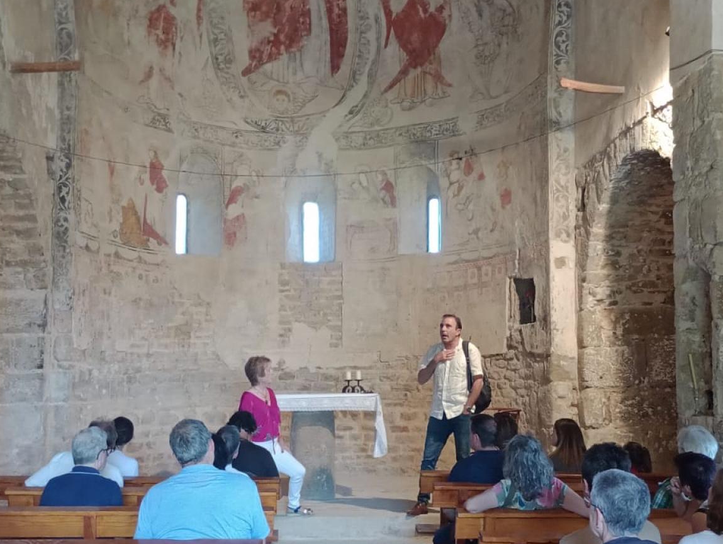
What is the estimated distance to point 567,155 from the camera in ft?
38.7

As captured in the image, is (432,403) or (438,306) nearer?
(432,403)

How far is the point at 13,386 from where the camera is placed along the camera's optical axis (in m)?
11.1

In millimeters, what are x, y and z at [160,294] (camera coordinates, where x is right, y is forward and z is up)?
(-2513, 13493, -278)

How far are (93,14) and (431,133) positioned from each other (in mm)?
4572

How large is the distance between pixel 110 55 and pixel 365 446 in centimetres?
592

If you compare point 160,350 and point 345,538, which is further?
point 160,350

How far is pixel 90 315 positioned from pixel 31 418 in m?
1.50

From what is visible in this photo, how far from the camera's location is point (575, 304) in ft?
38.4

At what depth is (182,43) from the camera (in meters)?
13.8

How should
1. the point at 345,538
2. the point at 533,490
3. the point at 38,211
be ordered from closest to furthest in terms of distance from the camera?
1. the point at 533,490
2. the point at 345,538
3. the point at 38,211

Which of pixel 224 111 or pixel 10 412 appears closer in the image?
pixel 10 412

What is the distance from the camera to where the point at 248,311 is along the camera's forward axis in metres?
14.4

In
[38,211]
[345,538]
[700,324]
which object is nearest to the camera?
[700,324]

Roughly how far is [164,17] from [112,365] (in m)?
4.36

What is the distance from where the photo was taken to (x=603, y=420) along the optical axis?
1145 centimetres

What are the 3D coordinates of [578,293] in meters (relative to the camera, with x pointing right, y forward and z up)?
(2.38, 11.66, -0.23)

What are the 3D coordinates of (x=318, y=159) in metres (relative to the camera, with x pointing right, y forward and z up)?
(-0.60, 14.76, 1.55)

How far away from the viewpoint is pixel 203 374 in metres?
13.9

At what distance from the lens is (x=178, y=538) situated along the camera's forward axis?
193 inches

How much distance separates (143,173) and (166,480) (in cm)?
864

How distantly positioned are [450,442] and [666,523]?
914cm

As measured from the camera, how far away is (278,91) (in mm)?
14741
